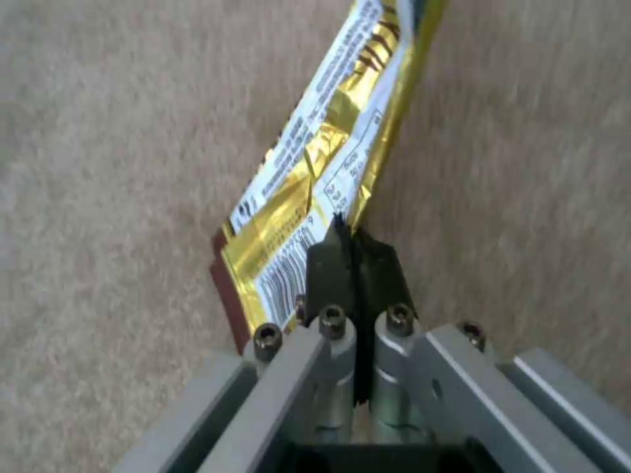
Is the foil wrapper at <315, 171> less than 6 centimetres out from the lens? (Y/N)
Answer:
N
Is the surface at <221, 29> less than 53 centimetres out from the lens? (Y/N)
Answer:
Y
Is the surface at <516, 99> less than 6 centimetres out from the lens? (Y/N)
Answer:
N
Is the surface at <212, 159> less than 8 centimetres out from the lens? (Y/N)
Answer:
N
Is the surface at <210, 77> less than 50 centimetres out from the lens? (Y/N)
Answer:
Y
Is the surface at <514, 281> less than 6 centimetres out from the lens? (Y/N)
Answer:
N
